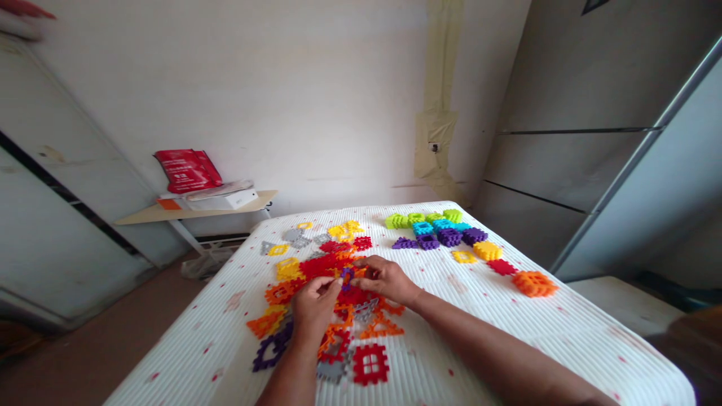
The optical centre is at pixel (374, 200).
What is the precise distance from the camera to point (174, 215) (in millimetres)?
1204

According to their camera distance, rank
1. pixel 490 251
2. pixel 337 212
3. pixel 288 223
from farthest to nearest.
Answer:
pixel 337 212 → pixel 288 223 → pixel 490 251

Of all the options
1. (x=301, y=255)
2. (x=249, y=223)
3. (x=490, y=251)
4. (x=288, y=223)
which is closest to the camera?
(x=490, y=251)

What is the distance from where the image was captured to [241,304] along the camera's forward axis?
38.5 cm

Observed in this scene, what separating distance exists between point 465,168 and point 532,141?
616mm

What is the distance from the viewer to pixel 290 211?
1556mm

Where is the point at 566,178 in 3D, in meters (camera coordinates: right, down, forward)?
(0.736, -0.112, 0.680)

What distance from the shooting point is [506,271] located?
1.371 ft

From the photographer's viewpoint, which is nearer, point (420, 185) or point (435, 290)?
point (435, 290)

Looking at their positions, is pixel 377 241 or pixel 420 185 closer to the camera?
pixel 377 241

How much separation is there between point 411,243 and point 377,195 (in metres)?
1.070

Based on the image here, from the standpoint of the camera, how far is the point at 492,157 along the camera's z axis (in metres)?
1.001

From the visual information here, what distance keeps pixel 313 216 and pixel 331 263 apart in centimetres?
34.9

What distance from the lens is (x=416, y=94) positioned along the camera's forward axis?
1127 mm

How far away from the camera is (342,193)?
154.7 centimetres

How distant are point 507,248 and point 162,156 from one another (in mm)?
1821

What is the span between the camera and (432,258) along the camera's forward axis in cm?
47.8

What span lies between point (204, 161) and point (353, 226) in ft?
4.232

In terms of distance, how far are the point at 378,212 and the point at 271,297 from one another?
0.481 metres

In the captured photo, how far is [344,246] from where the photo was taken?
1.760 feet

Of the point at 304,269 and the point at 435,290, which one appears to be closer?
the point at 435,290

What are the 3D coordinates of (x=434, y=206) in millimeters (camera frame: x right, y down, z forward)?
(257, 35, 767)

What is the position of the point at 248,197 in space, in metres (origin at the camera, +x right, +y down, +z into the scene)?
(-0.831, -0.027, 1.170)
